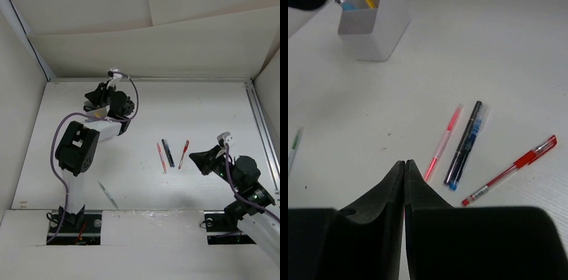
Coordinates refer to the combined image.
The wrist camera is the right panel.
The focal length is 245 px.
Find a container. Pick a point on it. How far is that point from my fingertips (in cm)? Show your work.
Where the fingertips would meet: pixel (405, 165), depth ≈ 14.9 cm
Container: pixel (374, 36), depth ≈ 46.2 cm
Forward = object depth - fingertip depth = 46.2 - 14.9 = 31.3 cm
Right of the fingertips ≈ -7.1 cm
Down from the fingertips ≈ -20.5 cm
Straight-line distance = √(forward² + right² + down²) = √(31.3² + (-7.1)² + (-20.5)²) = 38.1 cm
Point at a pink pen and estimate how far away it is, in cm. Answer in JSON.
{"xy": [442, 143], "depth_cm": 36.6}
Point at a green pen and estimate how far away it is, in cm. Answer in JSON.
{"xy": [289, 162], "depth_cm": 45.4}
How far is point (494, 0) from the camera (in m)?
0.507
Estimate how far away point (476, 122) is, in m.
0.364
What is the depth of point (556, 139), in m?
0.318
